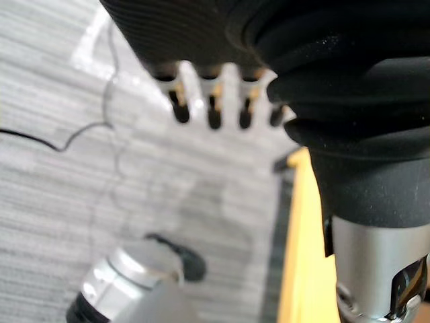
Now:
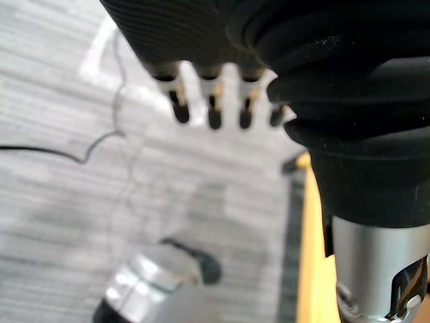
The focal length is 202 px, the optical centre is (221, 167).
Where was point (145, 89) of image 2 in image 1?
[138, 79]
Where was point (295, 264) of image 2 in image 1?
[281, 263]
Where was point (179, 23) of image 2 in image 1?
on the gripper
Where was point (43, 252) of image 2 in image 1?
[23, 240]
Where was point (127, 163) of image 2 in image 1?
[115, 155]
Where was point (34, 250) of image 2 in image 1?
[14, 239]
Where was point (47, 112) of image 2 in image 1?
[35, 99]
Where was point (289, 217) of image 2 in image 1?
[279, 217]
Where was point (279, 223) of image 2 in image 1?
[267, 222]
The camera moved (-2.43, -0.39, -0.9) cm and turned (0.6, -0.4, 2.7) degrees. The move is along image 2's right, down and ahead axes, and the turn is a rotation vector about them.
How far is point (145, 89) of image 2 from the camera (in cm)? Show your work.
Same point in image 1: (138, 79)
Lens distortion: small
Corrected for the turn = (138, 79) rotated by (-0.6, 0.4, -2.7) degrees = (136, 86)
Disparity in x = 136 - 145 = -9 px, too small to triangulate
Depth by eye ≈ 63.0 cm
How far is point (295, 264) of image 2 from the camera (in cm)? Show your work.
Same point in image 1: (281, 263)
Lens distortion: small
Corrected for the turn = (281, 263) rotated by (-0.6, 0.4, -2.7) degrees = (287, 263)
Disparity in x = 287 - 295 = -8 px, too small to triangulate
Depth by eye ≈ 61.1 cm
